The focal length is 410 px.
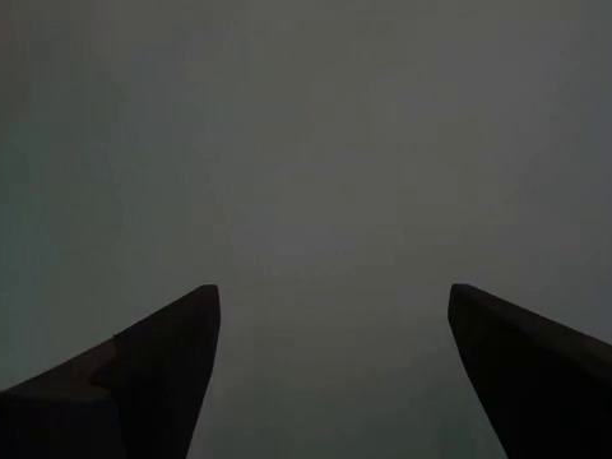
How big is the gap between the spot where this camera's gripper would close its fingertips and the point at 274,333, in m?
0.039

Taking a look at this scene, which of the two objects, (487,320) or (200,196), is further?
(200,196)

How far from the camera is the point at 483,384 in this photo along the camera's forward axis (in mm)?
90

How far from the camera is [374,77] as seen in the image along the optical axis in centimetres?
18.5

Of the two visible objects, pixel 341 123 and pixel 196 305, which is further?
pixel 341 123

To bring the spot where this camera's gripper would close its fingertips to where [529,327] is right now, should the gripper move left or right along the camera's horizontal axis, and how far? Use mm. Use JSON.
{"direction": "right", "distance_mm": 35}

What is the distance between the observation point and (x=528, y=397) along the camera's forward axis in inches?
2.97

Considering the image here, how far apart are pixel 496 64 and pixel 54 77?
0.697 feet

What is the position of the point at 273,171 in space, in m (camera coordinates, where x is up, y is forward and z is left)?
(0.024, 0.169, 0.013)

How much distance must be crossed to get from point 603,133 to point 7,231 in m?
0.244

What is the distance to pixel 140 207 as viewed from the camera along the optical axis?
167 millimetres

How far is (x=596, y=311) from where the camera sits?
13.4 cm

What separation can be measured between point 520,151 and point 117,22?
0.688 ft

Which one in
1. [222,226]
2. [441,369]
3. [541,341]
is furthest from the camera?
[222,226]

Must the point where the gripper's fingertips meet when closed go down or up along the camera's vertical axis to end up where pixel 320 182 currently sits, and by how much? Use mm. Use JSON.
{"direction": "up", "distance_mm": 38}

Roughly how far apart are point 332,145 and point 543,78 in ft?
0.312

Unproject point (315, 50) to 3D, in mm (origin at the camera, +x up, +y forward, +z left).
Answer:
(85, 196, -4)

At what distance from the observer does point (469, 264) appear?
0.144 metres

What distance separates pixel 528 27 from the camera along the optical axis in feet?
0.623

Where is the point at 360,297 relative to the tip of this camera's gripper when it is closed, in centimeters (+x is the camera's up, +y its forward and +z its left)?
(-0.4, 3.4, -1.1)

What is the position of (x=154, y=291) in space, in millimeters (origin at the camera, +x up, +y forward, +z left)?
(-23, 151, 56)

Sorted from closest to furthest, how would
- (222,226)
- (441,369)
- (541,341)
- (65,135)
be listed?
(541,341)
(441,369)
(222,226)
(65,135)

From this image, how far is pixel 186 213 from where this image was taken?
0.164 m

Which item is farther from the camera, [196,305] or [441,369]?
[441,369]

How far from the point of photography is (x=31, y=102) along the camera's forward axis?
0.199 m

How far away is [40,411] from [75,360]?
0.96 inches

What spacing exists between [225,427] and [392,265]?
0.253 feet
